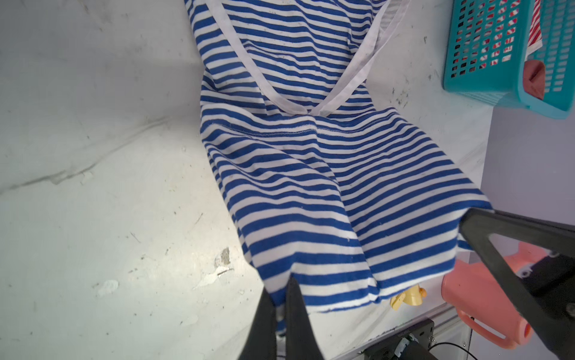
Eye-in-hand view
Operator: Determine whether the spot at (239, 141) is located at a distance greater than 68 mm from the camera.
Robot: yes
Operator: Let me know the depth of the spot at (47, 142). Roughly is fine.
Robot: about 153 mm
Operator: What's the distance to the spot at (115, 38) from the camera position? Roughly is fine.
Robot: about 163 mm
Operator: The spot at (365, 50) or the spot at (281, 79): which one is nearer the camera?
Robot: the spot at (281, 79)
Operator: What's the range from the camera to the spot at (176, 326)? Roughly is fine.
Robot: about 209 mm
